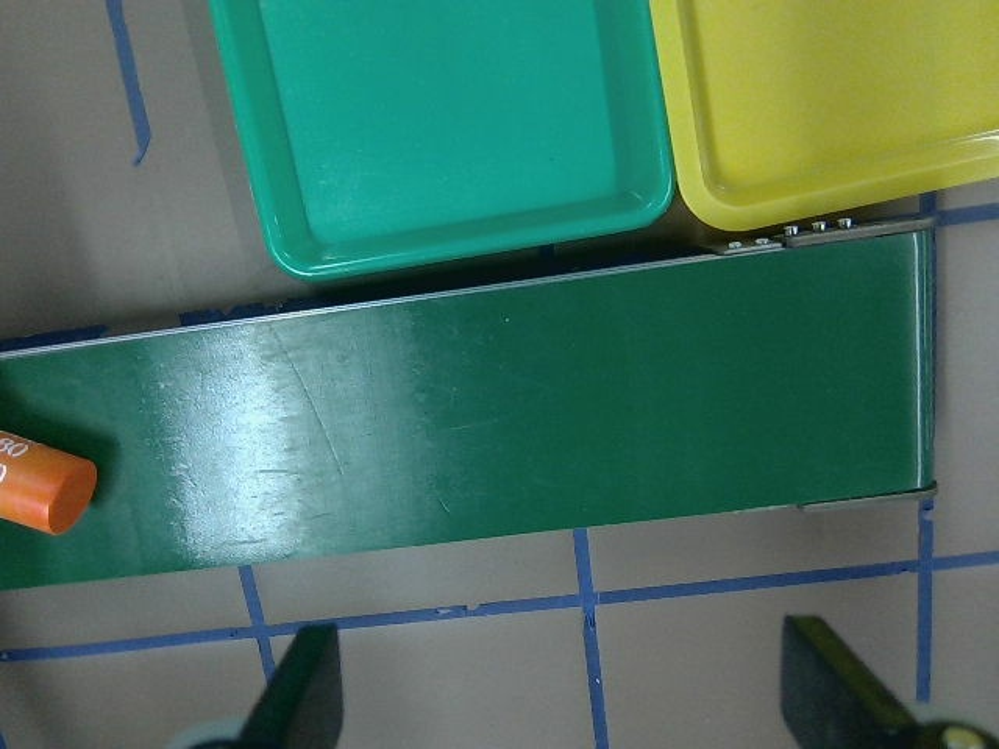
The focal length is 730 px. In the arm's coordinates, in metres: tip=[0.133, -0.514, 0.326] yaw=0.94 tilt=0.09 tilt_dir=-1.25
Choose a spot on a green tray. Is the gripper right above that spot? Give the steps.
Green tray: at (417, 131)
Where the gripper would land: (547, 392)
Gap right in the picture: about -0.078 m
Gap up in the picture: about 0.154 m
Picture right, in the arm's axes = (cos(yaw), sin(yaw)) = (cos(0.94), sin(0.94)) = (0.590, 0.808)
Picture up, in the arm's axes = (-sin(yaw), cos(yaw)) = (-0.808, 0.590)
Move = gap right * picture right + gap up * picture up = -0.078 * (0.590, 0.808) + 0.154 * (-0.808, 0.590) = (-0.170, 0.028) m
Target = tip + move = (0.133, -0.514) + (-0.170, 0.028) = (-0.037, -0.486) m
Length of the move = sqrt((-0.170)^2 + 0.028^2) = 0.172 m
Lined up (within 0.02 m)? 0.172 >= 0.02, so no
